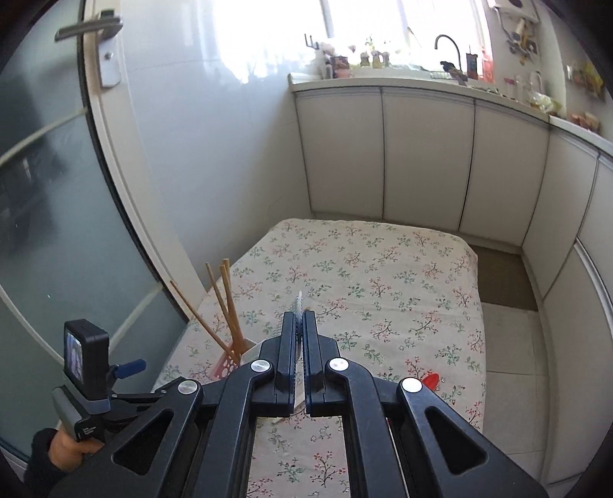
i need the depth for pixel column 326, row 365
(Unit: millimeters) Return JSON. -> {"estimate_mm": 79}
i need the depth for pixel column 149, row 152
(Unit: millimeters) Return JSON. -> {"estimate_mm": 430}
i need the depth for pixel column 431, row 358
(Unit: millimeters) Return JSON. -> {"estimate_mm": 347}
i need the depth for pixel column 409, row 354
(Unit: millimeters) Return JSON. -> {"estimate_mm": 365}
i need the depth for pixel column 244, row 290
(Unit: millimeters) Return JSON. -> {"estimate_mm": 554}
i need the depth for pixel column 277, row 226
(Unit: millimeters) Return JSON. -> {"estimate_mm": 749}
